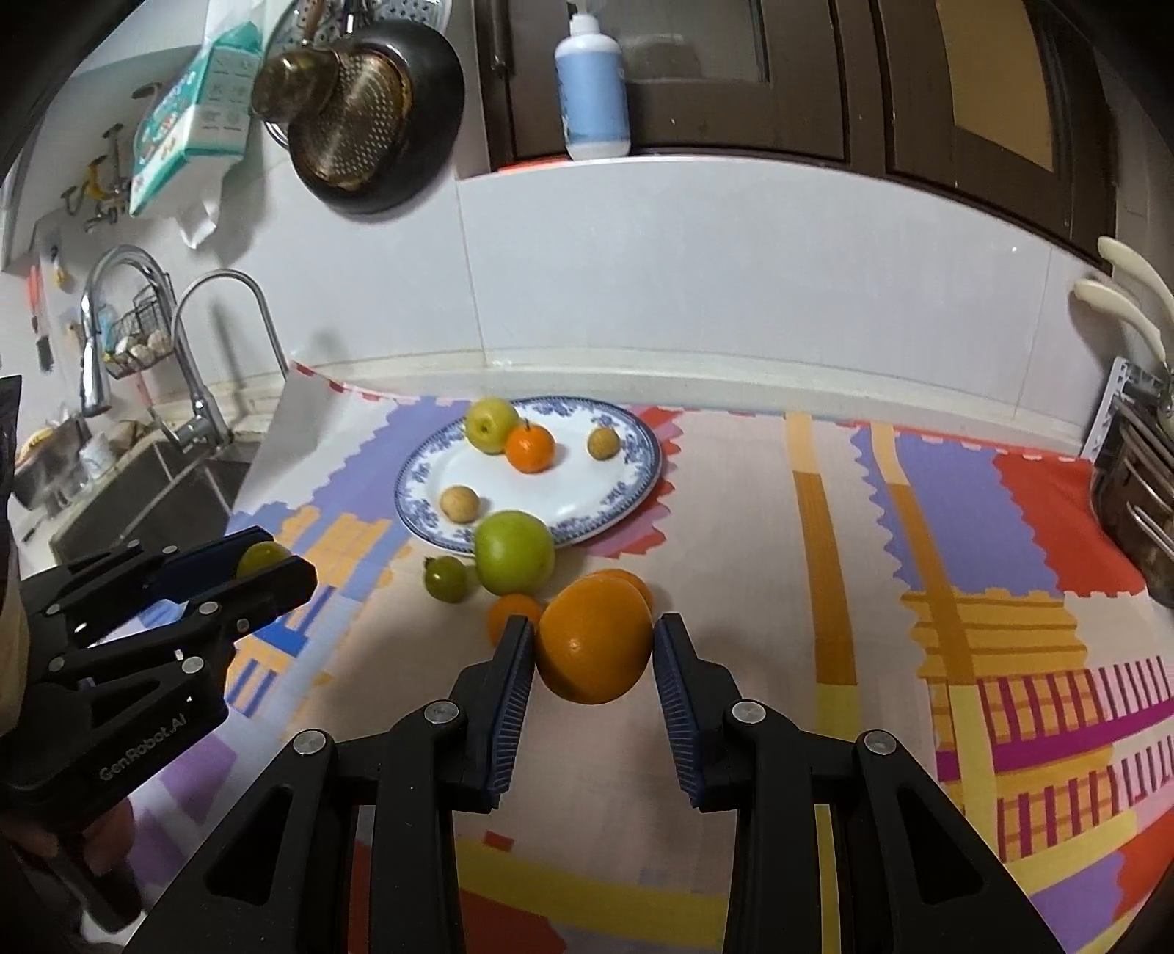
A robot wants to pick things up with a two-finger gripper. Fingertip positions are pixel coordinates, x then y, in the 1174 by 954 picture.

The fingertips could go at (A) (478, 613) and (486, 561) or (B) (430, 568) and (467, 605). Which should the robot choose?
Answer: B

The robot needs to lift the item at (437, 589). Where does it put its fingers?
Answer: [[448, 633], [449, 550]]

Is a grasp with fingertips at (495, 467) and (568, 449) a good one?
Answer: Yes

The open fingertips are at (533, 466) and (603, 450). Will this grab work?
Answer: No

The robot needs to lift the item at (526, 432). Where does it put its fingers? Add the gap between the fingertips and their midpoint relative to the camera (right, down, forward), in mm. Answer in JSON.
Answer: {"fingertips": [[498, 480], [561, 434]], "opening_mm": 77, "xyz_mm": [-51, -40, 370]}

